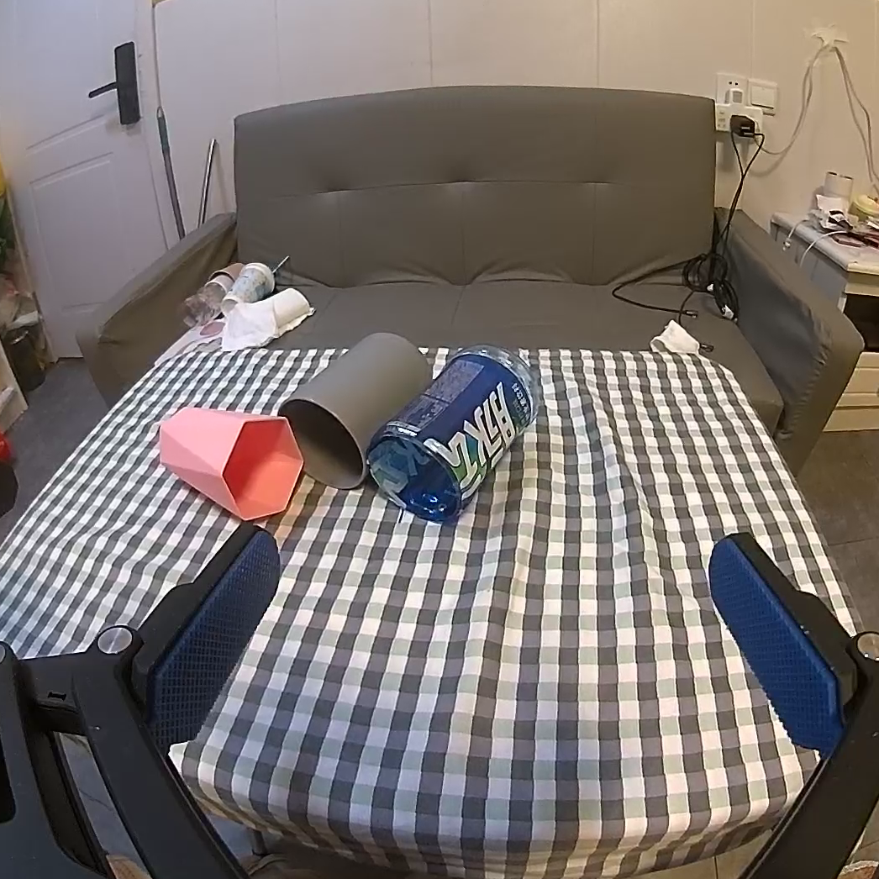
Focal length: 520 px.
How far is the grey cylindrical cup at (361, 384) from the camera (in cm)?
35.7
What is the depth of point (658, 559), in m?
0.266
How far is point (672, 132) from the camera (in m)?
1.009
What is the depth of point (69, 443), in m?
1.118
